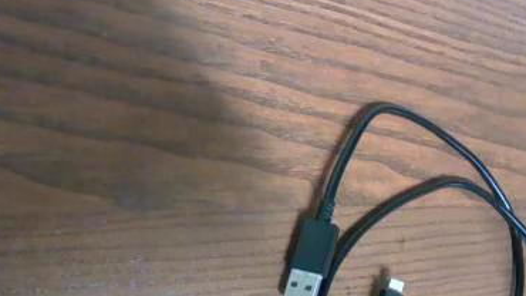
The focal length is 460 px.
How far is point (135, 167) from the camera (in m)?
0.160
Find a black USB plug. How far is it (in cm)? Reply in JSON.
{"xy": [312, 255], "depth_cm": 18.1}
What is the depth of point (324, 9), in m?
0.208
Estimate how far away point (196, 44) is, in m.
0.175
